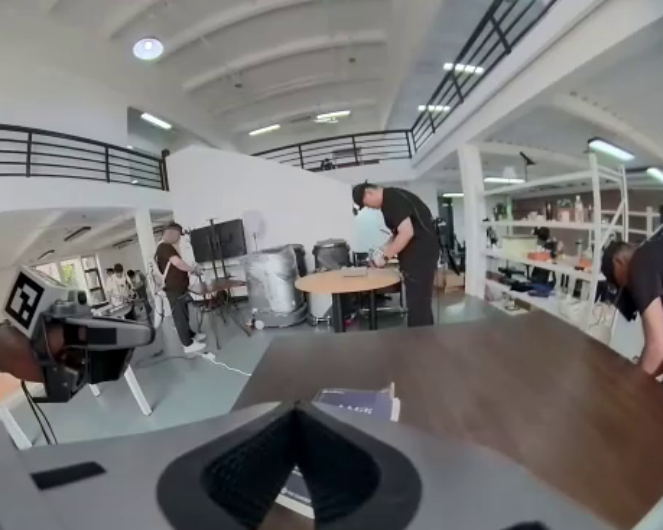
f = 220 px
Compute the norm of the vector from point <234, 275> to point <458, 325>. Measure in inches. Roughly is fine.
It's about 161in.
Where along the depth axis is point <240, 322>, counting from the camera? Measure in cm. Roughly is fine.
That's 304cm.
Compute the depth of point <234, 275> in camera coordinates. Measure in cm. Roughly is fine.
Maybe 407cm.
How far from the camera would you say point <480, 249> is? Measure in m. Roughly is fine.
Its depth is about 3.07m.
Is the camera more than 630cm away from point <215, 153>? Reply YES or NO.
NO
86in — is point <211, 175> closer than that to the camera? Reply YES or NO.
NO
